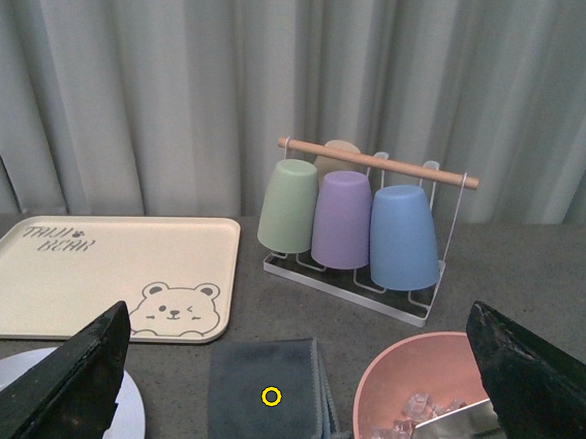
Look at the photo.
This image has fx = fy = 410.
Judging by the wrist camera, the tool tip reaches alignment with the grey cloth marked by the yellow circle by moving down.
